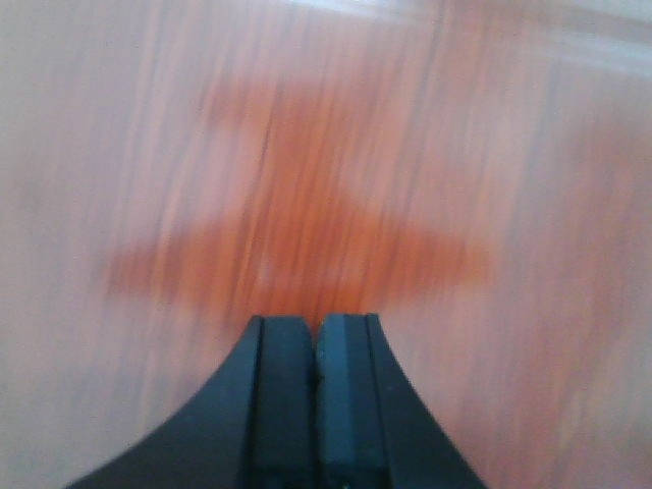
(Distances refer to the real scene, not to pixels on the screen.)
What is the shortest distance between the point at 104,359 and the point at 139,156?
60 millimetres

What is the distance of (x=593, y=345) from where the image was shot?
0.486ft

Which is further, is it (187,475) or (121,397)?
(121,397)

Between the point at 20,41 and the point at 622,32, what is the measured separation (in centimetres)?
15.7

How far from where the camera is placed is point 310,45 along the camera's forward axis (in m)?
0.133

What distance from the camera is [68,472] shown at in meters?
0.152

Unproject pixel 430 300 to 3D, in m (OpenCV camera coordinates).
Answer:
(0.034, 0.023, 0.146)

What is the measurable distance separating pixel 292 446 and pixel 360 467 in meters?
0.011

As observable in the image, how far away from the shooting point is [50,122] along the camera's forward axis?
0.135 m

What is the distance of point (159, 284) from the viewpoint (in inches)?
5.63

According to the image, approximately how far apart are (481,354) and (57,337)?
12.3 centimetres

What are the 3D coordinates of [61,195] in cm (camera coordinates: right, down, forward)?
(-6.9, -0.7, 13.8)

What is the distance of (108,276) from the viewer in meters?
0.142

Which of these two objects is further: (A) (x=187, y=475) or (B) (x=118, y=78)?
(B) (x=118, y=78)

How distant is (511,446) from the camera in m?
0.154

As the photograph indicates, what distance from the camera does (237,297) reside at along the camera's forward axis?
0.475 feet

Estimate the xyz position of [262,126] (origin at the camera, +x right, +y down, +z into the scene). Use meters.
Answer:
(-0.014, -0.026, 0.136)

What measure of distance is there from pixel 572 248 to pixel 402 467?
0.101 metres

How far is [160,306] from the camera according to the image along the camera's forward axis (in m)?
0.144

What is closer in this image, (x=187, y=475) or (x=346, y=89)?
(x=187, y=475)
